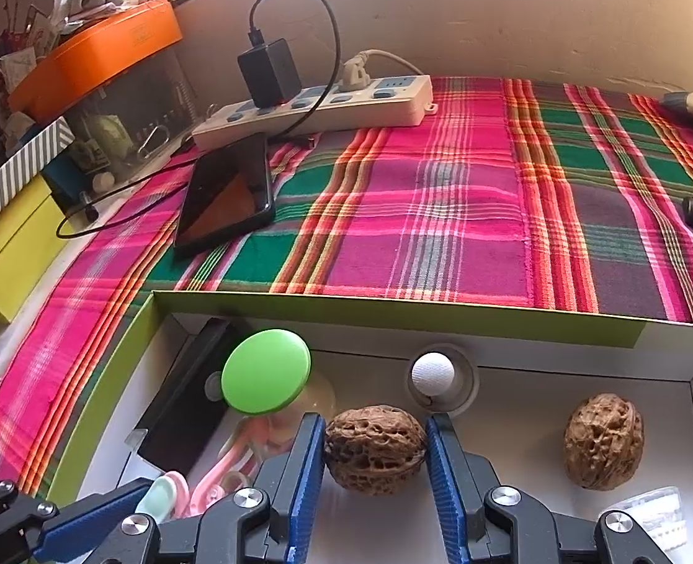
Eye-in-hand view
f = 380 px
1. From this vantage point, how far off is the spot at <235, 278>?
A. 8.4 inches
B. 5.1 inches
A
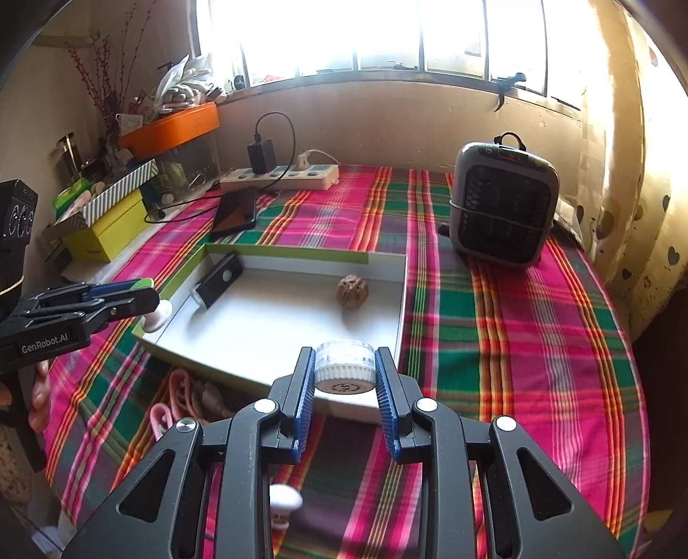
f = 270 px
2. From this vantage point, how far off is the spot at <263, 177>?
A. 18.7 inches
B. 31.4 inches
A
